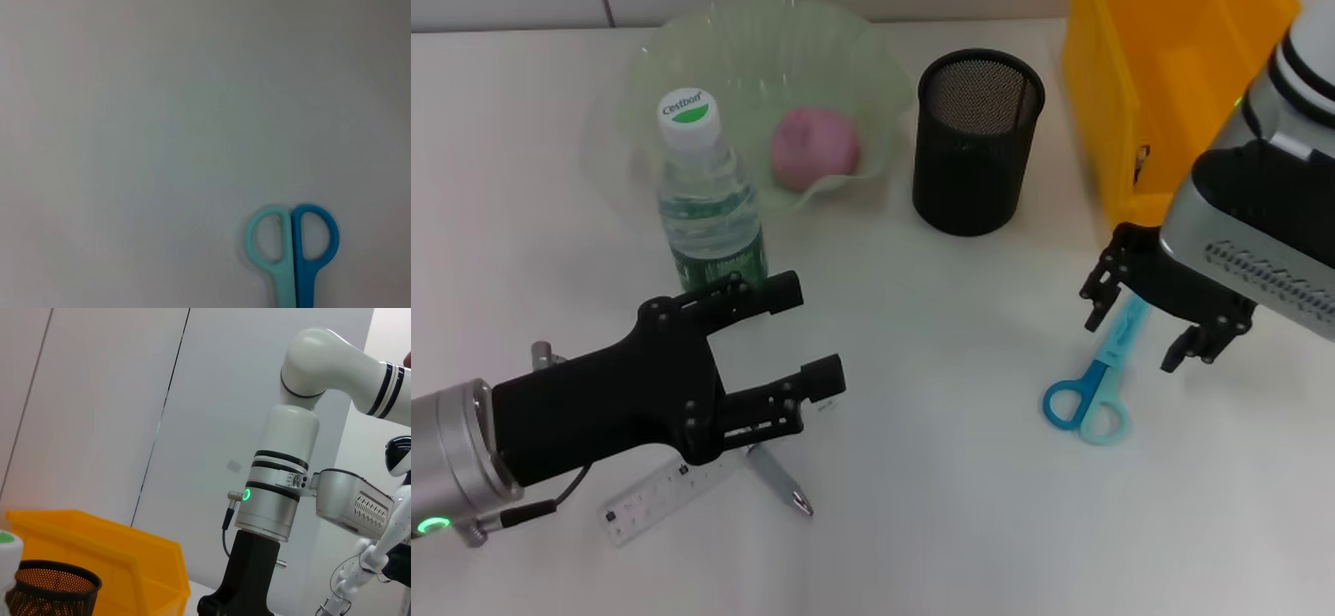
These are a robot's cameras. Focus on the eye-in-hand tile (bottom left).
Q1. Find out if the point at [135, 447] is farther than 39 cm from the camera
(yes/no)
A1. Yes.

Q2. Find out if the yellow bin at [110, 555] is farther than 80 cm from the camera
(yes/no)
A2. No.

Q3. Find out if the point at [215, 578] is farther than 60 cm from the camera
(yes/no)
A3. Yes.

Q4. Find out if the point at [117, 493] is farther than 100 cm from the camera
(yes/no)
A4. No.

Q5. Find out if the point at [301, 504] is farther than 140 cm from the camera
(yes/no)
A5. No.

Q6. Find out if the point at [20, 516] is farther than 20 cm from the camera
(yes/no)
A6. Yes.

